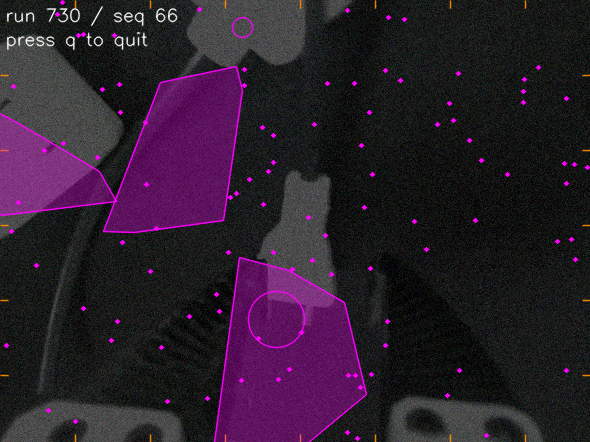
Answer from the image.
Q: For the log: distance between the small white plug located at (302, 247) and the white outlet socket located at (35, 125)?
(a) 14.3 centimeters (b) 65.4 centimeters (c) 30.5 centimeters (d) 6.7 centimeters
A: d
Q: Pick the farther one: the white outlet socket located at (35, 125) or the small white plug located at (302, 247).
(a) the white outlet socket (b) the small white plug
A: b
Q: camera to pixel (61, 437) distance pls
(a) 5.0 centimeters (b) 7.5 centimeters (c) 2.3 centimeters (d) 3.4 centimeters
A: b
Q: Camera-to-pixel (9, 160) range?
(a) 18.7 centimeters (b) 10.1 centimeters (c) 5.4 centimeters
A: b
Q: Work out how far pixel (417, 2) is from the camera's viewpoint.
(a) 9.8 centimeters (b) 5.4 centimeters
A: a
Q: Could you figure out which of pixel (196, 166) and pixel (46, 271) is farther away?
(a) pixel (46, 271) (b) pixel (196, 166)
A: a
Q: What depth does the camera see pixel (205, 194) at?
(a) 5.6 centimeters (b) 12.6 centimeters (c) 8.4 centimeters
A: b
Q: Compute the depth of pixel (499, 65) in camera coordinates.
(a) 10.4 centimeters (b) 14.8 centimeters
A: a
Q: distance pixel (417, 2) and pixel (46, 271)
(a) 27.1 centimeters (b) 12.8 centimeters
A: b
